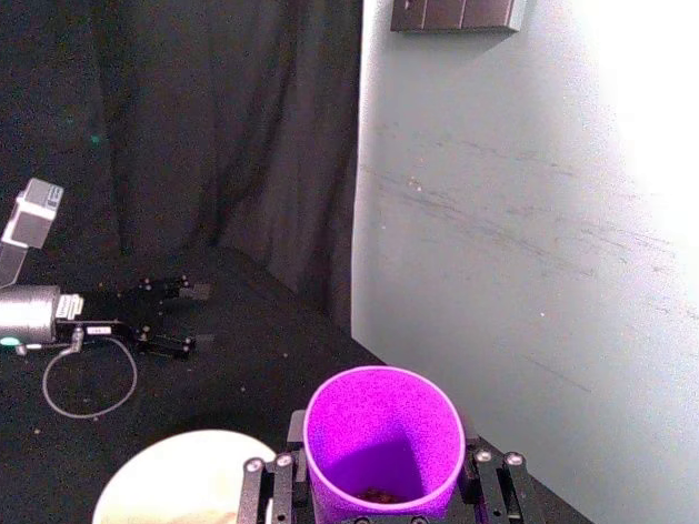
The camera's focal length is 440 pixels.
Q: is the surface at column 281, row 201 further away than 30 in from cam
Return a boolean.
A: true
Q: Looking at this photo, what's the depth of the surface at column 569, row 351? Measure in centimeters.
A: about 71.9 cm
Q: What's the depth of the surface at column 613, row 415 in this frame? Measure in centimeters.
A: about 68.0 cm
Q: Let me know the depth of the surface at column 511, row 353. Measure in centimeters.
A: about 80.6 cm
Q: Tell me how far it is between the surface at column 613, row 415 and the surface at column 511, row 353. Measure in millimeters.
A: about 186 mm
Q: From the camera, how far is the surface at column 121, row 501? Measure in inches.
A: about 12.4 in
